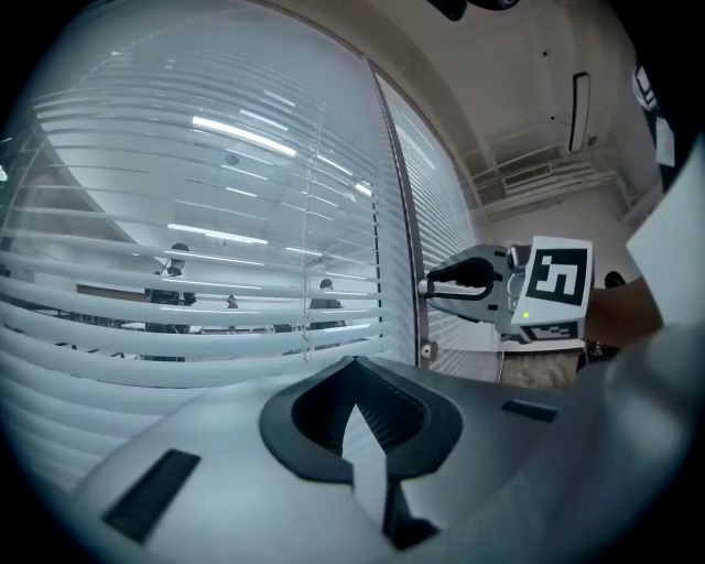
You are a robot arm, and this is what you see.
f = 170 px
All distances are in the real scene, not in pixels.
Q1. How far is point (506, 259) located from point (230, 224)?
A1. Approx. 28.4 cm

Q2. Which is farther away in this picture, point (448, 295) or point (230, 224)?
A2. Point (448, 295)

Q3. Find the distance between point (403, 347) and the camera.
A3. Approx. 22.4 cm

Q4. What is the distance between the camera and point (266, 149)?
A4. Approx. 13.7 cm

